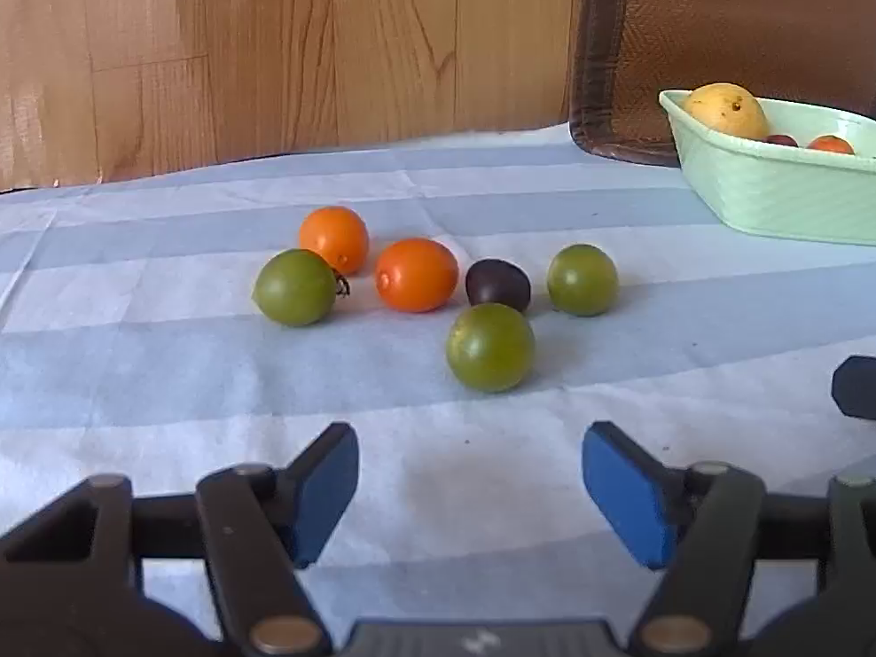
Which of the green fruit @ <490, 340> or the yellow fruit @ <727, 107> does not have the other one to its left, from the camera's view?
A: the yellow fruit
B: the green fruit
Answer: B
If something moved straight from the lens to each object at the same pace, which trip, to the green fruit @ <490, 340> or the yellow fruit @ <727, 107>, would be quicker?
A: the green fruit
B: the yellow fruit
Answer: A
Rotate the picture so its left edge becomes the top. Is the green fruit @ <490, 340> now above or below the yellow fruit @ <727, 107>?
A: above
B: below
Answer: A
